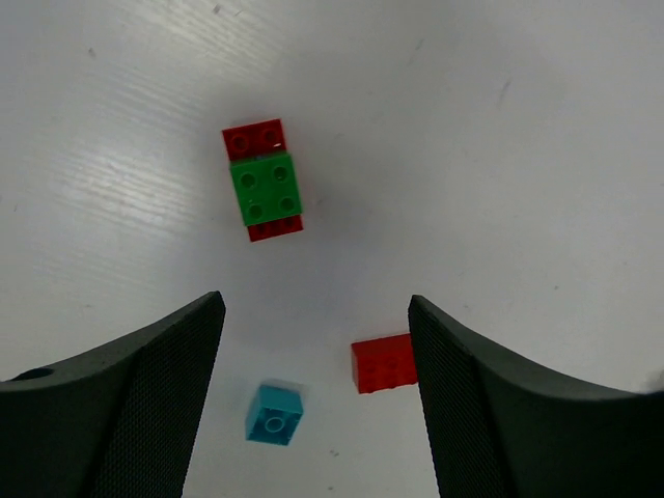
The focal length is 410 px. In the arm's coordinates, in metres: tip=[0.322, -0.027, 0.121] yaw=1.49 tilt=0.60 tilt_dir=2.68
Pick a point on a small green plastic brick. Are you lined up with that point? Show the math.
Small green plastic brick: pixel (264, 181)
Where the gripper would land, going straight down: (283, 231)
Gap right in the image: about -0.011 m
Gap up in the image: about 0.033 m
Image right, in the arm's axes = (cos(yaw), sin(yaw)) = (cos(1.49), sin(1.49)) = (0.081, 0.997)
Image up, in the arm's axes = (-sin(yaw), cos(yaw)) = (-0.997, 0.081)
Move = gap right * image right + gap up * image up = -0.011 * (0.081, 0.997) + 0.033 * (-0.997, 0.081) = (-0.034, -0.008) m
New position = tip + move = (0.322, -0.027) + (-0.034, -0.008) = (0.288, -0.035) m
Length of the move = sqrt((-0.034)^2 + (-0.008)^2) = 0.035 m
Lined up (within 0.02 m)? 0.035 >= 0.02, so no
